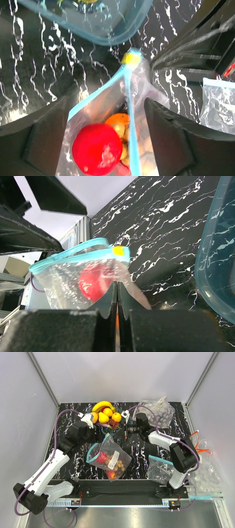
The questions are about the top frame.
Please estimate the fingertips' distance from the bowl @ 113,27.
=> Approximately 293 mm.
Please estimate the fingertips' distance from the red apple @ 98,149.
=> Approximately 129 mm.
